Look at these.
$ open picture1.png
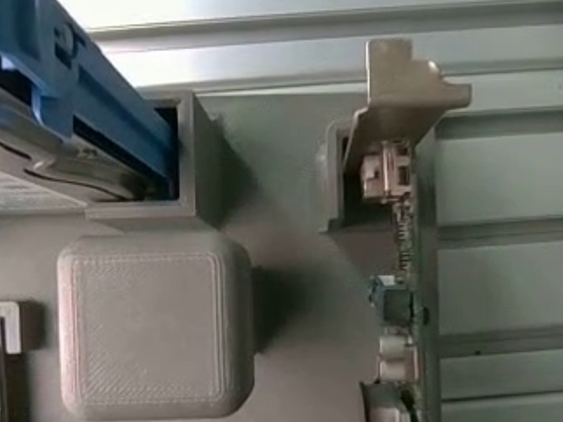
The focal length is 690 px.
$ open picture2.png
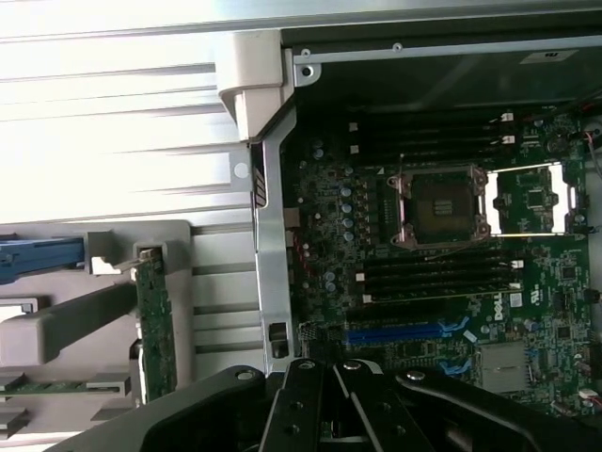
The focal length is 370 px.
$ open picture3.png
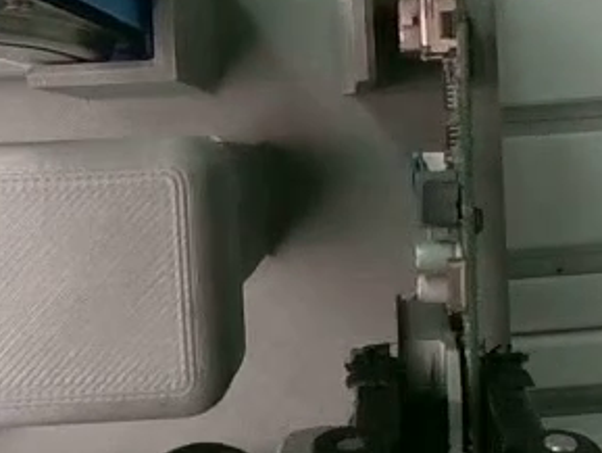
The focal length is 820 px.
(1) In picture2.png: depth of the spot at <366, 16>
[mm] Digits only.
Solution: 365
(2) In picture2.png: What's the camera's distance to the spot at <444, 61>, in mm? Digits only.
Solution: 214
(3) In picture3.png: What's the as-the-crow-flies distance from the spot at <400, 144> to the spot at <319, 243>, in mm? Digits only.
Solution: 34
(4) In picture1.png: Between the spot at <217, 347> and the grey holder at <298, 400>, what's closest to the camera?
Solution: spot at <217, 347>
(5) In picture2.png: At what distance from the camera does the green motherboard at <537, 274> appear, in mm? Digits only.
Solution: 356
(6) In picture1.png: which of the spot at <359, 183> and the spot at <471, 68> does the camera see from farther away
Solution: spot at <471, 68>
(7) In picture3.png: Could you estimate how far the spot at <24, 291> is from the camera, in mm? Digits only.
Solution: 85
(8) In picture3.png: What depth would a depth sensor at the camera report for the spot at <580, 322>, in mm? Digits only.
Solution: 227
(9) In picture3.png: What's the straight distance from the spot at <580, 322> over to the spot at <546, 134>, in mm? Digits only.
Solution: 53
